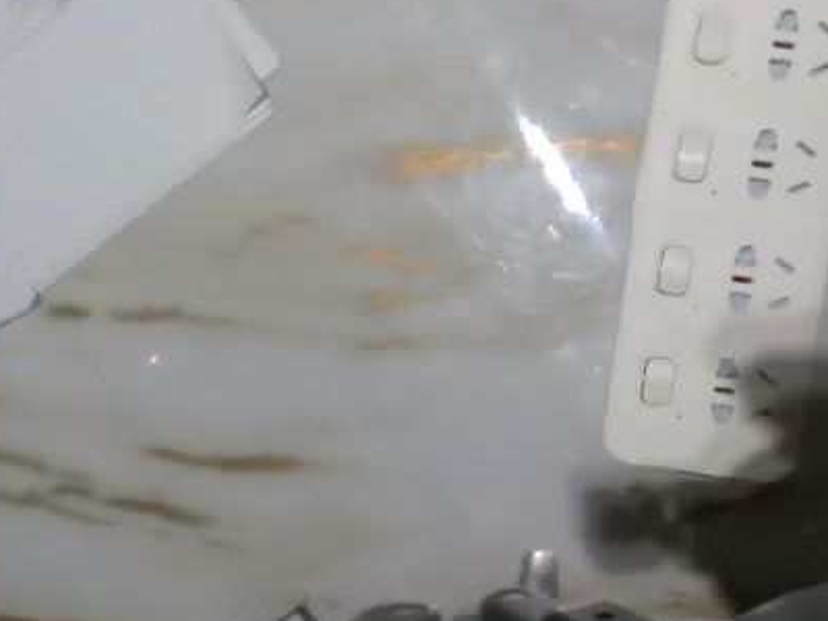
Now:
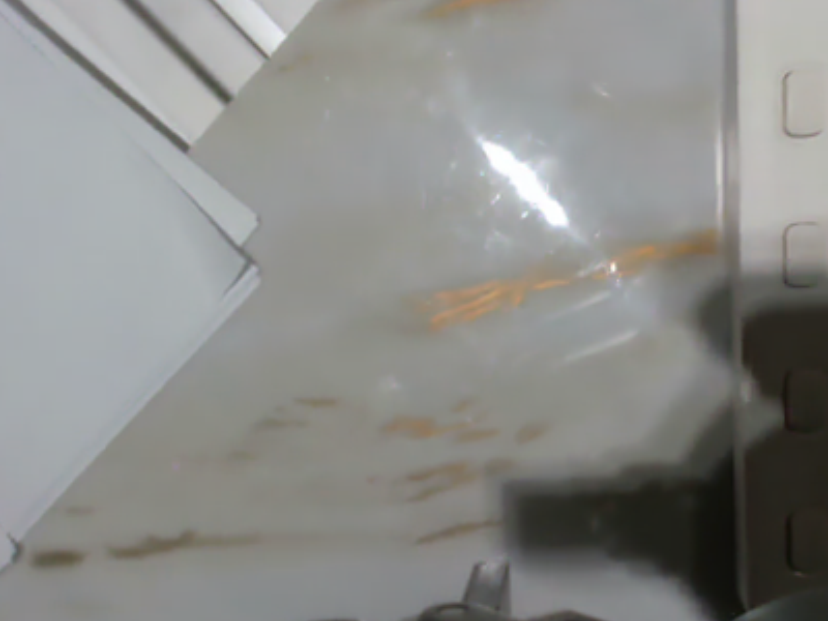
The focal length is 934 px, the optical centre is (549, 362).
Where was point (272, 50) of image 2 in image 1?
out of view
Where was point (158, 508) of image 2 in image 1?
[158, 283]
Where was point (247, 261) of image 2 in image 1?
[263, 94]
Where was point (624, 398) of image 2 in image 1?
[543, 259]
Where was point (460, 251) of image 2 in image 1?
[435, 118]
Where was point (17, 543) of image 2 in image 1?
[38, 293]
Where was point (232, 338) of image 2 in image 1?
[242, 156]
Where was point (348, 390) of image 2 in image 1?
[327, 214]
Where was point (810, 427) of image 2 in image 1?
[676, 293]
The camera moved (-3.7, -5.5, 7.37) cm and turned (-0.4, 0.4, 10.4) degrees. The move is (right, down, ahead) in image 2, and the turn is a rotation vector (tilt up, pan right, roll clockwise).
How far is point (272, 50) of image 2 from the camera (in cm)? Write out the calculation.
In image 1: out of view, so can't triangulate
Depth ≈ 30.1 cm
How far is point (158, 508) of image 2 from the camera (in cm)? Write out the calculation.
In image 1: (158, 283)
Lens distortion: small
Corrected for the turn = (158, 283) rotated by (0.4, -0.4, -10.4) degrees = (142, 349)
Disparity in y = 349 − 508 = -159 px
Pixels from centre = 349 − 362 = -13 px
Depth = (focal length × move down − pixels from centre × move ahead) ÷ disparity = (934 × (-5.5) − (-13) × 7.37) ÷ (-159) = (-5137 − (-95.81)) ÷ (-159) = -5041.19 ÷ (-159) = 31.7 cm
